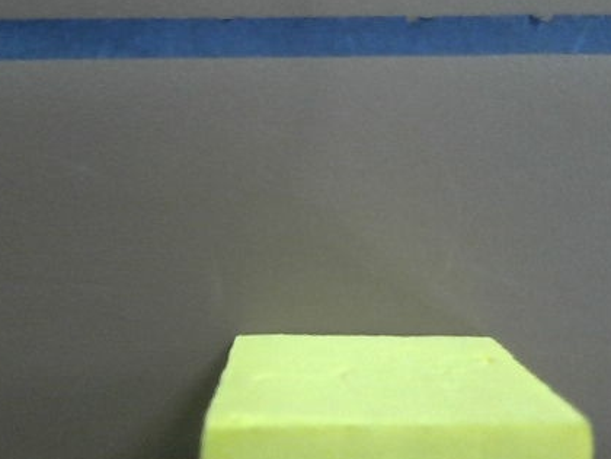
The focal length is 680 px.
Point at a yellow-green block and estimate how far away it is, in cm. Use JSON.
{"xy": [319, 420], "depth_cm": 10.5}
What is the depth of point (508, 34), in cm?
16.8
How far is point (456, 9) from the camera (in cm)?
16.8
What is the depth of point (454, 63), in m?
0.167
